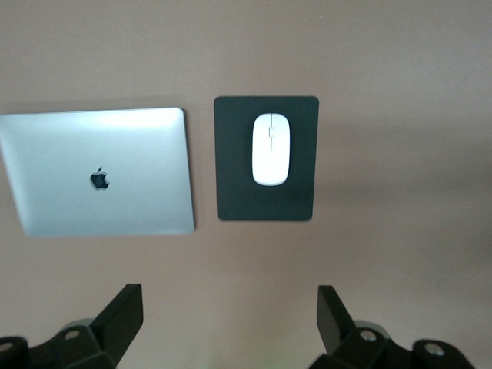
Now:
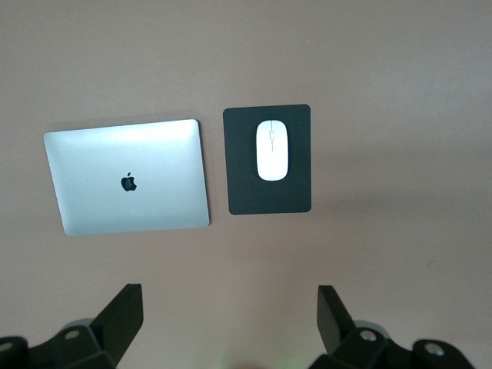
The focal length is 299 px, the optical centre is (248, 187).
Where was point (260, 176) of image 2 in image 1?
[256, 179]
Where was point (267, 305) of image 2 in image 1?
[257, 320]
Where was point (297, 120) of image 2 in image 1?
[302, 114]
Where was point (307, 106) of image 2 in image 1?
[316, 98]
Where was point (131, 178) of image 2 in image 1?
[103, 175]
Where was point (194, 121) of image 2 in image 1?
[179, 109]
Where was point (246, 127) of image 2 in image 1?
[241, 120]
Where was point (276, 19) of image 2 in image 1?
out of view
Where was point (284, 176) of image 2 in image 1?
[283, 180]
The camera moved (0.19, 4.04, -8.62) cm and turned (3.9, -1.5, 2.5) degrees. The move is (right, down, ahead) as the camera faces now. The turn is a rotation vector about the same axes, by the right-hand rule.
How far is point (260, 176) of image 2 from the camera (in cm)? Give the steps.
Match in image 1: (256, 179)
Lens distortion: small
Corrected for the turn = (256, 179) rotated by (-3.9, 1.5, -2.5) degrees = (264, 199)
Parallax in y = 199 - 176 = 23 px
Pixels from centre = 199 - 187 = 12 px
Depth = (focal length · move down - pixels from centre · move ahead) / parallax = (299 · 4.04 - 12 · (-8.62)) / 23 = (1207.96 - (-103.44)) / 23 = 1311.4 / 23 = 57.0 cm
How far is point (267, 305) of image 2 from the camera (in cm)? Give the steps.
Match in image 1: (257, 320)
Lens distortion: small
Corrected for the turn = (257, 320) rotated by (-3.9, 1.5, -2.5) degrees = (272, 345)
Parallax in y = 345 - 305 = 40 px
Pixels from centre = 345 - 187 = 158 px
Depth = (focal length · move down - pixels from centre · move ahead) / parallax = (299 · 4.04 - 158 · (-8.62)) / 40 = (1207.96 - (-1361.96)) / 40 = 2569.92 / 40 = 64.2 cm
